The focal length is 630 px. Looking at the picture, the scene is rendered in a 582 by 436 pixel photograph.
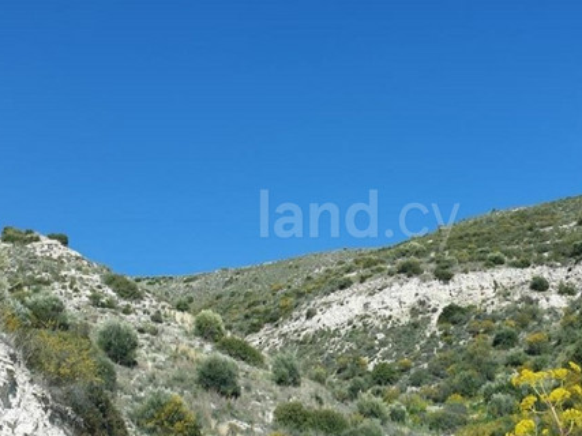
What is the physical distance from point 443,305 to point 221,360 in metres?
26.8

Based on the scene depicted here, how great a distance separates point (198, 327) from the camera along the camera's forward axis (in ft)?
92.2

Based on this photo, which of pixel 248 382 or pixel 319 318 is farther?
pixel 319 318

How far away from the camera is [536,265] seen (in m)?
45.4

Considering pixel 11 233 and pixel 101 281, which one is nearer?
pixel 101 281

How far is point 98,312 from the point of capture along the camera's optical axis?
27224mm

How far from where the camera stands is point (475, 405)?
2665 cm

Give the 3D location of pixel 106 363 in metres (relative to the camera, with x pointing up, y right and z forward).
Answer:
(-3.98, -4.99, 17.80)

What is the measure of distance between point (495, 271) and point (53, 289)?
3095cm

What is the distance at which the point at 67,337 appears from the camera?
1767cm

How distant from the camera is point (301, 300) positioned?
5132 cm

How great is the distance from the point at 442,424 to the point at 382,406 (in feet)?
10.6

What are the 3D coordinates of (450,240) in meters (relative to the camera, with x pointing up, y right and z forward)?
(-2.27, 16.04, 61.75)

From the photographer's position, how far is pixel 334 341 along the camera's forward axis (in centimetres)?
4267

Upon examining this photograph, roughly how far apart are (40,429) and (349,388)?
80.6ft

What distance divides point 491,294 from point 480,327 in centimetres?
600

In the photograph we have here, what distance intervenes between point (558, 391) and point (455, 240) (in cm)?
5170

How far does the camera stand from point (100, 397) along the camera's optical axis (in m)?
12.5

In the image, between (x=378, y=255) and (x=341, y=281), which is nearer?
(x=341, y=281)

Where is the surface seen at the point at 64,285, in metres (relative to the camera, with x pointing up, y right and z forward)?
(-3.08, -10.24, 29.91)

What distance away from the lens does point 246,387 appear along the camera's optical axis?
815 inches

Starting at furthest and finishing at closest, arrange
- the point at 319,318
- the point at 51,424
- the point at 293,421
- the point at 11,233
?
1. the point at 319,318
2. the point at 11,233
3. the point at 293,421
4. the point at 51,424

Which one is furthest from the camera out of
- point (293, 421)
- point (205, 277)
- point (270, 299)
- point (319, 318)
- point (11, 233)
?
point (205, 277)
